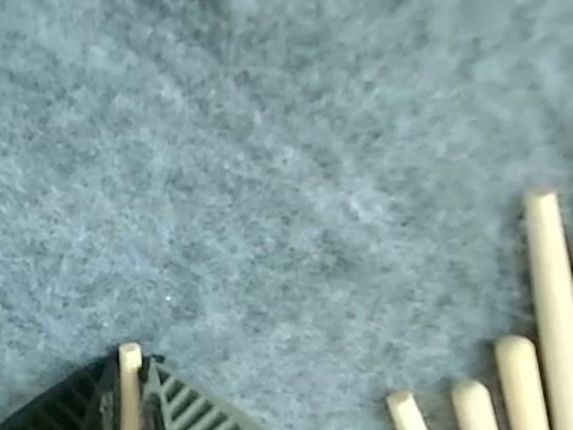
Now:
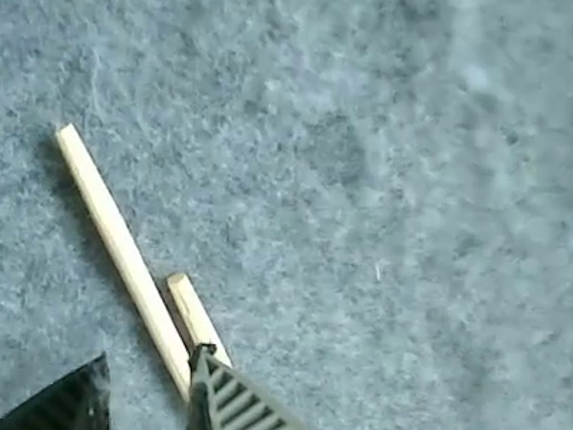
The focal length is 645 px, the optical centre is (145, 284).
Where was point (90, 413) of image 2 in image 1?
on the gripper
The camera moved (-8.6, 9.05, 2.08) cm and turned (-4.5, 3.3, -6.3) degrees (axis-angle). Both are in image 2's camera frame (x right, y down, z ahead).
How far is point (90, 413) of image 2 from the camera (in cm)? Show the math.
In image 1: it moves with the camera, so can't triangulate
Depth ≈ 11.6 cm
